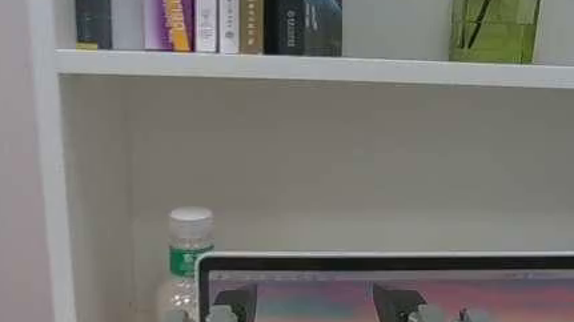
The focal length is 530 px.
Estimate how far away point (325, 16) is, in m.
0.53
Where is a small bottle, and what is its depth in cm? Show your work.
Position in the image: (494, 13)
Edges: (453, 8), (538, 15)
Size in the image = √((538 - 453)² + (15 - 8)²) = 85 px
Real size ≈ 9.5 cm
Distance = focal length · real size / size in the image = 530 · 9.5 / 85 = 59.2 cm
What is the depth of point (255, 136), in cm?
64.4
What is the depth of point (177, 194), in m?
0.65
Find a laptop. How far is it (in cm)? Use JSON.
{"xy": [313, 297], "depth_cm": 35.5}
